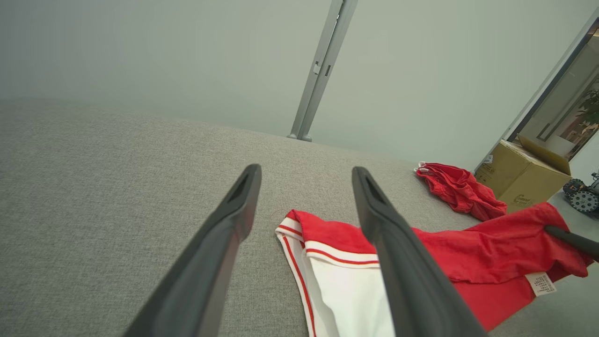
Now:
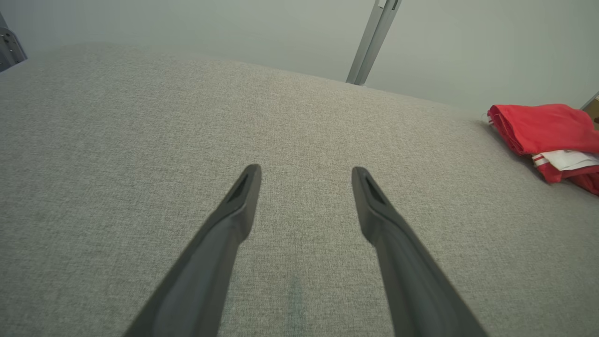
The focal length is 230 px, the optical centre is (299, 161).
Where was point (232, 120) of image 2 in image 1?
[163, 176]
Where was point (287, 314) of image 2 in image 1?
out of view
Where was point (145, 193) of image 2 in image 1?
[64, 251]
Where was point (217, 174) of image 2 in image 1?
[140, 229]
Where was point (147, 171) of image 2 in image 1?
[68, 229]
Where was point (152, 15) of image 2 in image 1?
[100, 70]
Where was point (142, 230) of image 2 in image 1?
[57, 288]
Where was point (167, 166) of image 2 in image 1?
[90, 224]
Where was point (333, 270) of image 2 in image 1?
[244, 315]
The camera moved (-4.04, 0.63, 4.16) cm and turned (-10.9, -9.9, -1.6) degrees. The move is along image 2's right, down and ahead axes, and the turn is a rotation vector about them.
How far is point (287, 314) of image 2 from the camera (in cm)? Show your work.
Same point in image 1: out of view, so can't triangulate
Depth by eye ≈ 15.2 cm
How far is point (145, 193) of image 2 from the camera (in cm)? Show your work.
Same point in image 1: (64, 251)
Lens distortion: too large to triangulate
Depth by eye ≈ 18.1 cm
